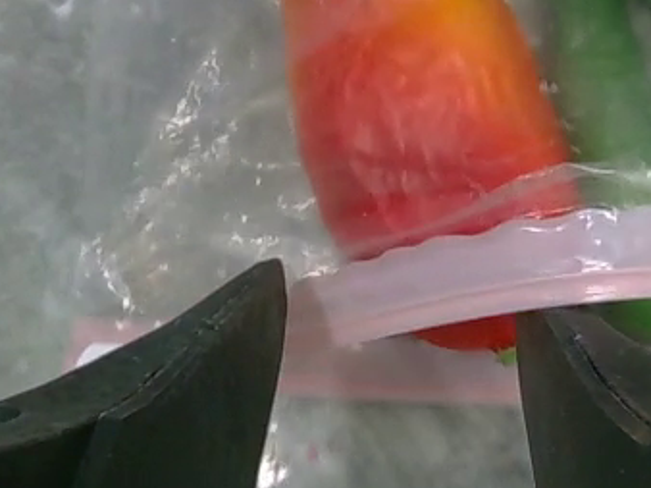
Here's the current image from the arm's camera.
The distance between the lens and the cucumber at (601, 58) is 7.3 inches.
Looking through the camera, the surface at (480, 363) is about 7.3 inches away.
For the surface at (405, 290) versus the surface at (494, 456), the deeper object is the surface at (494, 456).
